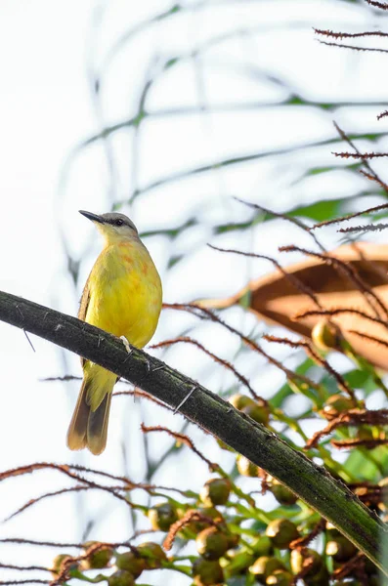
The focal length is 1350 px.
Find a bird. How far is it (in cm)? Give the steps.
Location: (113, 313)
Edge pixels: (90, 450), (131, 222)
Size in the image = √((131 - 90)² + (450 - 222)²) = 232 px
Real size ≈ 18.5 cm
Depth = focal length × real size / size in the image = 1350 × 18.5 / 232 = 107.7 cm
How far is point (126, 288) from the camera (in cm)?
106.7
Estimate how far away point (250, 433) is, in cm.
68.0
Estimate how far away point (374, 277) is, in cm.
84.0
